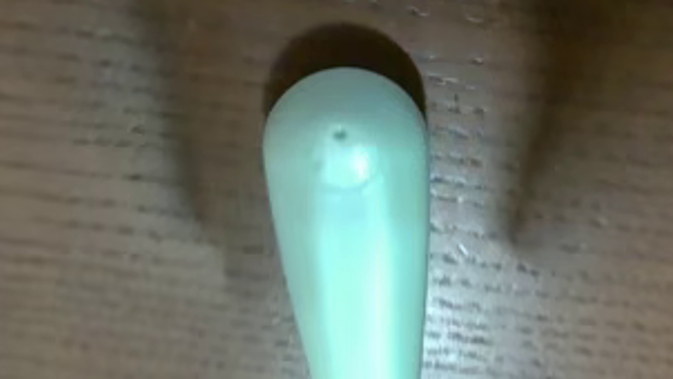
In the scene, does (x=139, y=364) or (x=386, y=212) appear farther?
(x=139, y=364)

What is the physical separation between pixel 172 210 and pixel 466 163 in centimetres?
4.3

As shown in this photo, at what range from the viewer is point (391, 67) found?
9.5 centimetres

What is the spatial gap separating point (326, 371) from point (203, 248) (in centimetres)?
2.6

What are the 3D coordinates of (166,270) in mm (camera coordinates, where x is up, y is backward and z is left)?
(-13, -112, 26)

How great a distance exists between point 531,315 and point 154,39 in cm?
7.0

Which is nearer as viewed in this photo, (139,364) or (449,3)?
(449,3)

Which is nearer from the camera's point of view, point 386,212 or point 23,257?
point 386,212

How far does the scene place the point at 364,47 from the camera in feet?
0.309

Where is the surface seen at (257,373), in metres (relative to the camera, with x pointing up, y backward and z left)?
(-0.031, -0.122, 0.013)

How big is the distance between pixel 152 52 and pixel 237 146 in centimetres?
1.7

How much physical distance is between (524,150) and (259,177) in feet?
0.122

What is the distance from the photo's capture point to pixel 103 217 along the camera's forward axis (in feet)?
0.354

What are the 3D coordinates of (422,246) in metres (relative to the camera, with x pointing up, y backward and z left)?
(-0.008, -0.098, -0.012)

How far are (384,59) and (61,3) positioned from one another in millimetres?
41

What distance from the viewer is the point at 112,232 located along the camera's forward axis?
109mm

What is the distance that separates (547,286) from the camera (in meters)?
0.111

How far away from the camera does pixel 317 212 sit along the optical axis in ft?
0.299

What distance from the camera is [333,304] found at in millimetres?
98

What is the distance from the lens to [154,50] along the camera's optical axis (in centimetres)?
9.5

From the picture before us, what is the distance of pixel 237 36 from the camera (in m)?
0.094
